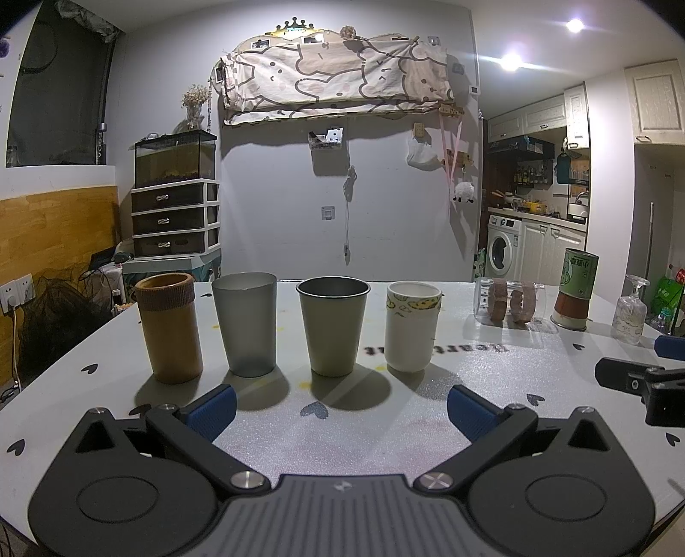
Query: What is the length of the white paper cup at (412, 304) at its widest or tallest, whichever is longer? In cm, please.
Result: Around 11.0 centimeters long.
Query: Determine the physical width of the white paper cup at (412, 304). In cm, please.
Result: Best guess: 5.9 centimeters.
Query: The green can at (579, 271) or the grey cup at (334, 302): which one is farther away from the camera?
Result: It's the green can.
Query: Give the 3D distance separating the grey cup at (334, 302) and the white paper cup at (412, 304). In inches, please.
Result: approx 3.4 inches
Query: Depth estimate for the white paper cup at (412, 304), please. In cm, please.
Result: It's 34.2 centimeters away.
